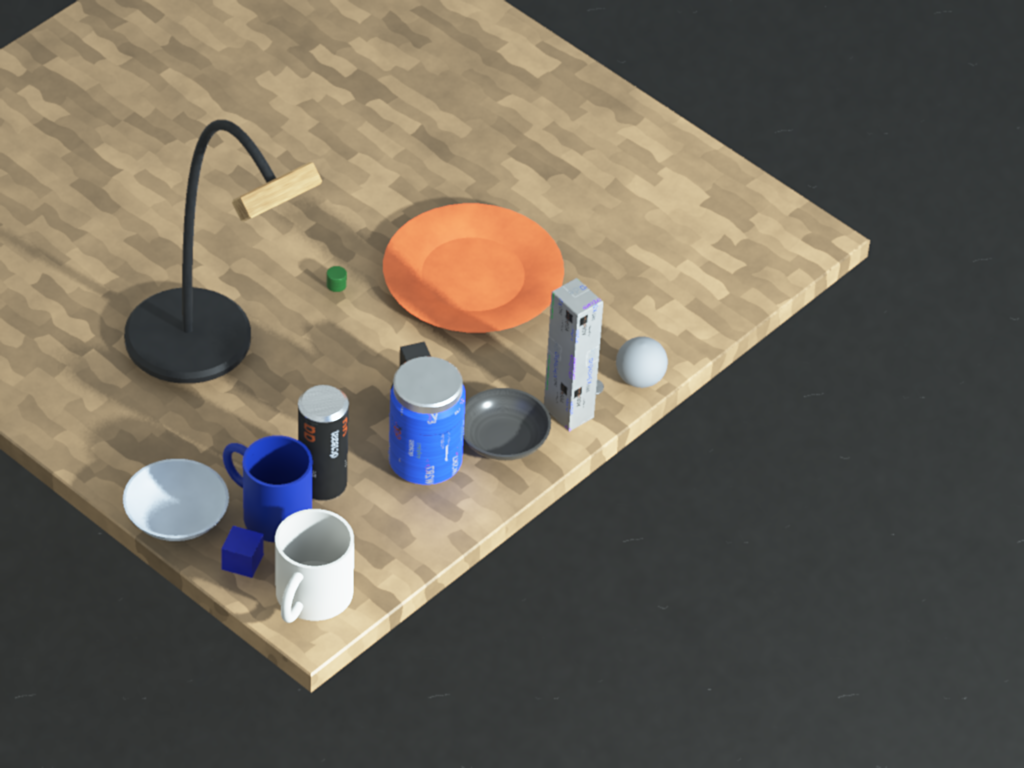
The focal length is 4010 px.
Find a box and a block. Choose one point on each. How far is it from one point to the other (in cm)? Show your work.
Box: pixel (573, 354), depth ≈ 430.2 cm
Block: pixel (242, 551), depth ≈ 421.0 cm
Gap in the image plane ≈ 40.6 cm
Depth gap = 430.2 - 421.0 = 9.2 cm
Total distance = √(gap in the image plane² + depth gap²) = √(40.6² + 9.2²) = 41.6 cm
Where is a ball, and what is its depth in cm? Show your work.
Location: (641, 362)
Edge pixels: (641, 336), (641, 387)
Apparent size = 387 - 336 = 51 px
Actual size ≈ 5.6 cm
Depth = focal length × actual size / apparent size = 4010 × 5.6 / 51 = 440.3 cm
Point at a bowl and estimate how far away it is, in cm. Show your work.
Location: (176, 499)
Edge pixels: (123, 500), (228, 500)
Apparent size = 228 - 123 = 105 px
Actual size ≈ 11.1 cm
Depth = focal length × actual size / apparent size = 4010 × 11.1 / 105 = 423.9 cm
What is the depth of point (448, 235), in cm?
458.1
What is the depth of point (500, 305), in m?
4.51
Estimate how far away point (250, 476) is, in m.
4.21
